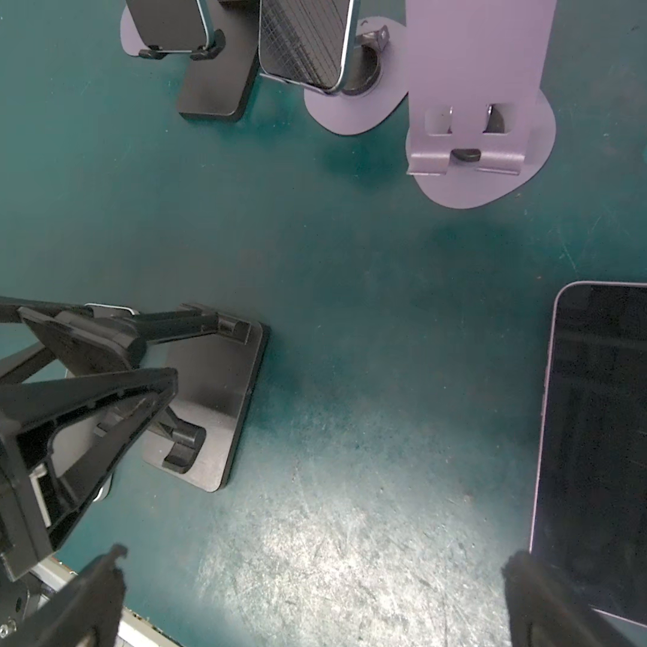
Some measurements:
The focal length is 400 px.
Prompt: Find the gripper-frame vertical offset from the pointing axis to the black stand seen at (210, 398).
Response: down by 2.9 inches

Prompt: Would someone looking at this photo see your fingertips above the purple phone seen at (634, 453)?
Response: no

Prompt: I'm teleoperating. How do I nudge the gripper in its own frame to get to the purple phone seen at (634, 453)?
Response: right by 6.0 inches; down by 1.6 inches; forward by 3.4 inches

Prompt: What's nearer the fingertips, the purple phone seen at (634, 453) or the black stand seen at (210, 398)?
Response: the purple phone

